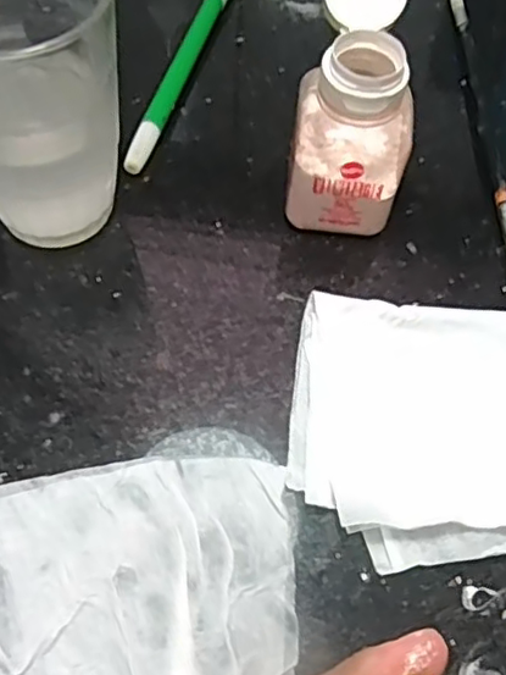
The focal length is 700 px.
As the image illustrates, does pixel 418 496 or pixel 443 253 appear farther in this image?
pixel 443 253

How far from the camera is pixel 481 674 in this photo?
0.21 metres

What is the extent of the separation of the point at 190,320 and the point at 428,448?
0.322ft

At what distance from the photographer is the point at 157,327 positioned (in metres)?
0.26

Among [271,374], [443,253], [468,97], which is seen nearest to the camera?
[271,374]

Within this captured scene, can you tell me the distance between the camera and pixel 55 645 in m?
0.20

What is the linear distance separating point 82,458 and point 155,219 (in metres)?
0.10

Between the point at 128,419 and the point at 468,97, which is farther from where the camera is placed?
the point at 468,97

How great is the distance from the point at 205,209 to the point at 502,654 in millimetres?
197

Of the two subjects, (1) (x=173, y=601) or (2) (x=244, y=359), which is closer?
(1) (x=173, y=601)

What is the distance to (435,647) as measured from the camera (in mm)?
154

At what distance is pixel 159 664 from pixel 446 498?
0.345ft

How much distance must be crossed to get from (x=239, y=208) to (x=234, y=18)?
0.12 m

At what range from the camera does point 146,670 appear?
20.1 centimetres

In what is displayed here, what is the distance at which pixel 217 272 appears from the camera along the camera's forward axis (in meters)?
0.28

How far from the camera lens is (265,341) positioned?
262 millimetres

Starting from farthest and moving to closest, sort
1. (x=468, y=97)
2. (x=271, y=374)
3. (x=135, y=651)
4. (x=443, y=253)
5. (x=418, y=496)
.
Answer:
1. (x=468, y=97)
2. (x=443, y=253)
3. (x=271, y=374)
4. (x=418, y=496)
5. (x=135, y=651)

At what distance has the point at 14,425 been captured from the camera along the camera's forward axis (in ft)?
0.78

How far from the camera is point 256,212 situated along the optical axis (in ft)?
0.96

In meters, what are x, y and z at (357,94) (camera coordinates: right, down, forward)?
(0.035, -0.079, 0.239)

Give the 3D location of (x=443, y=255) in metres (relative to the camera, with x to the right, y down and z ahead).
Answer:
(0.077, -0.033, 0.288)

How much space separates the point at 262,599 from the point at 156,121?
20.0cm

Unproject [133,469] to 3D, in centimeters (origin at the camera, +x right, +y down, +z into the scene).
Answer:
(-4.0, 4.4, 23.2)
